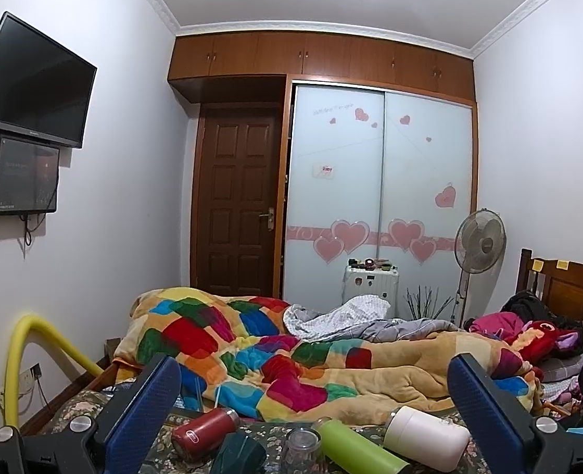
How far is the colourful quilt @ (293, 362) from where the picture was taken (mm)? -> 884 mm
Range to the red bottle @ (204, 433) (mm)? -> 425 mm
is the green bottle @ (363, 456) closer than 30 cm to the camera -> No
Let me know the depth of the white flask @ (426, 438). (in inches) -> 15.0 in
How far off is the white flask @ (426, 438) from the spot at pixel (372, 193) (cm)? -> 204.6 cm
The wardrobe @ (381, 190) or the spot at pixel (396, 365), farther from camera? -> The wardrobe @ (381, 190)
